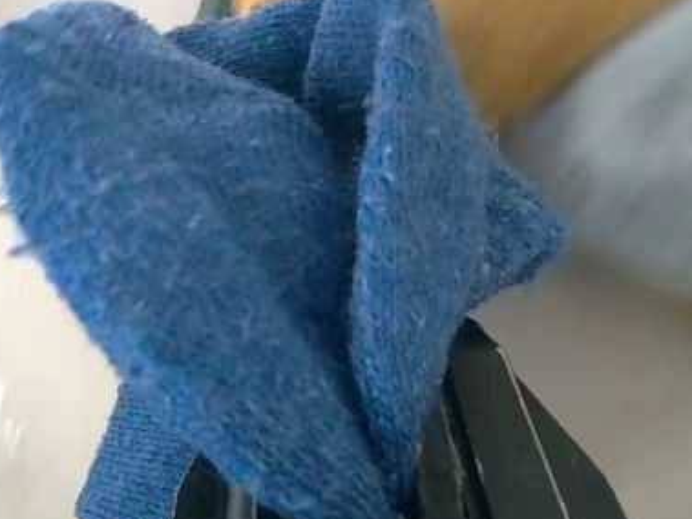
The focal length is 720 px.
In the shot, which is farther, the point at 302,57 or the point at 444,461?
the point at 302,57

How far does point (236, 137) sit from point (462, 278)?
25 mm

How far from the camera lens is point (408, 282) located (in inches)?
2.44

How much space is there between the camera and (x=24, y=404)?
184 millimetres

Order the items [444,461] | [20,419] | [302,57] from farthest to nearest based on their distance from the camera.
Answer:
[20,419] > [302,57] > [444,461]

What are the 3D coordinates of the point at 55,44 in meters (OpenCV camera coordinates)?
(-0.027, -0.020, 0.064)

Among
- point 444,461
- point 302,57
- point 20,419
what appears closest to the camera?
point 444,461

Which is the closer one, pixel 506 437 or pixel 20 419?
pixel 506 437

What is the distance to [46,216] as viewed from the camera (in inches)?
2.26

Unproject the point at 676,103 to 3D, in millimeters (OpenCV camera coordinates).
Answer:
(50, -24, 112)

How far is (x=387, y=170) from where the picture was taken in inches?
2.49

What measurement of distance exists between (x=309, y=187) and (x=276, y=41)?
0.095 feet

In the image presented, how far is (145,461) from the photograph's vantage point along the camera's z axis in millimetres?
90

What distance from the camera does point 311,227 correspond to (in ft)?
0.228

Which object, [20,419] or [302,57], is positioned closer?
[302,57]

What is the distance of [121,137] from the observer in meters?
0.062

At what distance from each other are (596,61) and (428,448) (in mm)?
77

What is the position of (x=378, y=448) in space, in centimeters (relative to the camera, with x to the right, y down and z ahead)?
(0.3, 1.6, 6.1)

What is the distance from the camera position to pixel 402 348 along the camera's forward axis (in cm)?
6.1

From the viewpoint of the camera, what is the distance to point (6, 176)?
0.060 meters

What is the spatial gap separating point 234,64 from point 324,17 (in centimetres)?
1.5
